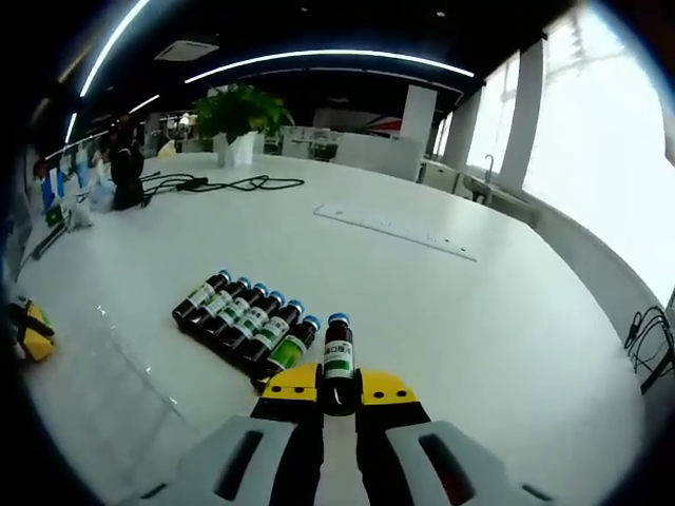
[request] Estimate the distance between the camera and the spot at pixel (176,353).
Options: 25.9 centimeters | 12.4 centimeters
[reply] 12.4 centimeters
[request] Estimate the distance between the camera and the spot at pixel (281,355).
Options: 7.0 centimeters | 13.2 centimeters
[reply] 13.2 centimeters
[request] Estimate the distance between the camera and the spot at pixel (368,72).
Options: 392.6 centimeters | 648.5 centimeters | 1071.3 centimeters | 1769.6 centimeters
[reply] 392.6 centimeters
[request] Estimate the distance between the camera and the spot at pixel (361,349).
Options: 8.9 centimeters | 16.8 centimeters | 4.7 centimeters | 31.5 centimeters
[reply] 16.8 centimeters
